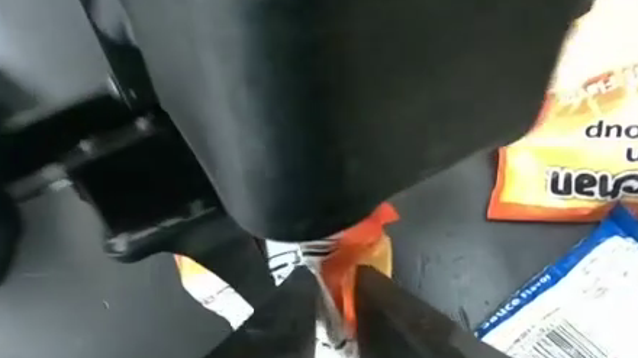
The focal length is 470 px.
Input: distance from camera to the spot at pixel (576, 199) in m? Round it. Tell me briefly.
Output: 0.21 metres.
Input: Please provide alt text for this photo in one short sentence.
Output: A black gripper reaches toward colourful printed packets on a dark surface.
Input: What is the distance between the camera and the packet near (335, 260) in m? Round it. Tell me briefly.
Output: Around 0.10 metres.
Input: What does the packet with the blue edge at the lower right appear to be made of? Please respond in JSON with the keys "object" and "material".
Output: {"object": "packet with the blue edge", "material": "thin flexible packaging, likely plastic or foil film"}
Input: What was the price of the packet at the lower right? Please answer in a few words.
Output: The photo cannot show that.
